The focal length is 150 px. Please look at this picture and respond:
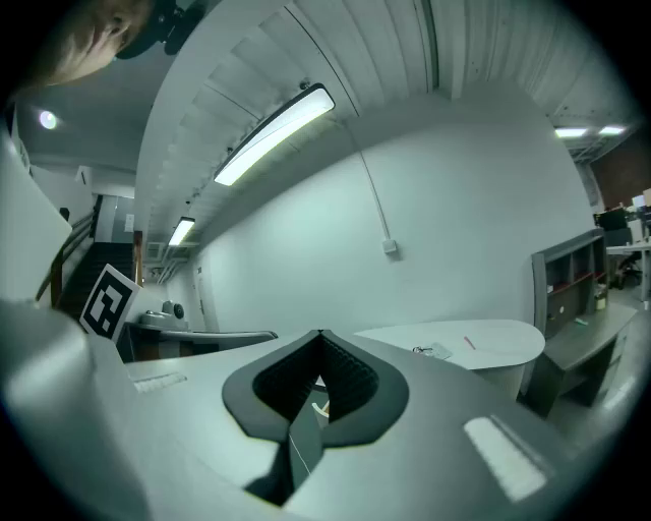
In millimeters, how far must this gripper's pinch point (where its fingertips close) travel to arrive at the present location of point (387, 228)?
1065

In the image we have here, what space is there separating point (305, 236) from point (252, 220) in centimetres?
84.6

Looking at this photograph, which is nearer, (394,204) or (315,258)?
(394,204)

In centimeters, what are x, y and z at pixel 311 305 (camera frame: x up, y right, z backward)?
(-44.4, -11.2, -135.6)

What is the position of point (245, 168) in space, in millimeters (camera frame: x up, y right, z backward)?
(731, -647, -1088)

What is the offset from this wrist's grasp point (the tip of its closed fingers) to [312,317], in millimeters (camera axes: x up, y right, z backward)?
(-508, -97, -1248)

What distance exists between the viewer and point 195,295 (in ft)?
9.787

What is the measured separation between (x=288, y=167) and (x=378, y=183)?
98.5cm

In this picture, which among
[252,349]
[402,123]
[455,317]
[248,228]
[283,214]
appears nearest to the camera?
[252,349]

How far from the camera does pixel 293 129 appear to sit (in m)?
0.834

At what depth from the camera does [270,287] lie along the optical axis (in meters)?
1.623

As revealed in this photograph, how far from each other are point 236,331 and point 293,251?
66.84 inches

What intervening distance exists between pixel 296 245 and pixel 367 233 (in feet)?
2.192

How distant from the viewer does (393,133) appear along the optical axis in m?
0.967

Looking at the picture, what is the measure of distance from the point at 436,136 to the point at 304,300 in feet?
5.734

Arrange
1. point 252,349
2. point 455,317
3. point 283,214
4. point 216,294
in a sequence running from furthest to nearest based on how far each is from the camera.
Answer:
point 216,294 > point 283,214 > point 455,317 > point 252,349

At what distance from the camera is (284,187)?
150.1cm

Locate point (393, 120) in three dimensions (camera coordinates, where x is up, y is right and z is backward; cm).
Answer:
(112.1, 56.7, -95.4)

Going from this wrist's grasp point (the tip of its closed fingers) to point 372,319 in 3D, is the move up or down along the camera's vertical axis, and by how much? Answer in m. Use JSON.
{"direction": "down", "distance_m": 0.417}

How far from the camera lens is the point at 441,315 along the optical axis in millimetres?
851

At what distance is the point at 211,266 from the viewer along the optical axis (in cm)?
241.5

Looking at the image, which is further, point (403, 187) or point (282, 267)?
point (282, 267)

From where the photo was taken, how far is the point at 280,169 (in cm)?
153.9

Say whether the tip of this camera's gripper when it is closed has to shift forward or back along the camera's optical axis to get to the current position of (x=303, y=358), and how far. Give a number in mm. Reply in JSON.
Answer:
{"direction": "back", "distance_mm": 21}

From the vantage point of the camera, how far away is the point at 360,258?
1.138 m

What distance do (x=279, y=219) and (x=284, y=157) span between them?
2.307ft

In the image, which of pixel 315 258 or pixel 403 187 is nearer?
pixel 403 187
